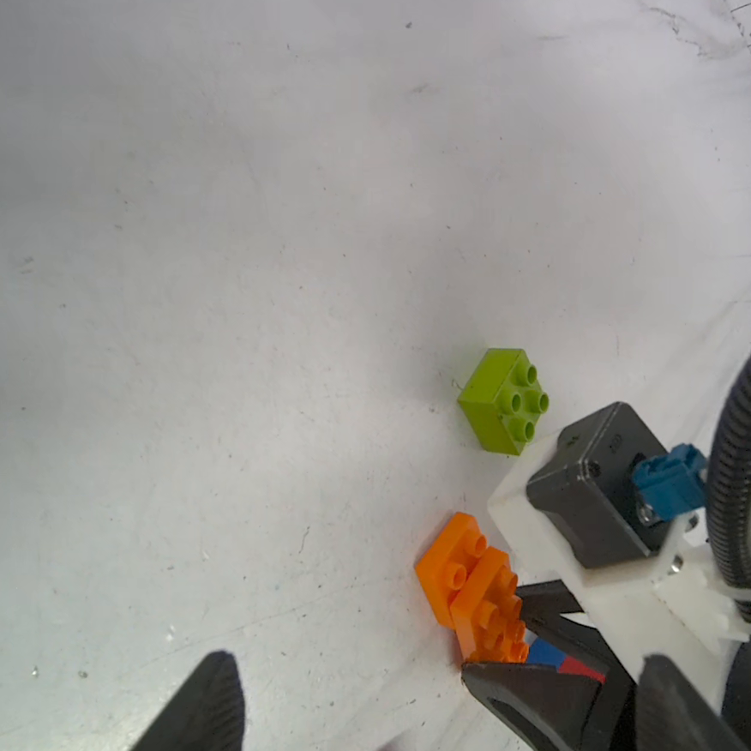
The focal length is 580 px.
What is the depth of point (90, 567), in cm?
14.0
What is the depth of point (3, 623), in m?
0.127
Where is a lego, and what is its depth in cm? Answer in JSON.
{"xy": [501, 400], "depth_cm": 24.3}
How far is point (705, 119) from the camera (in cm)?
52.1
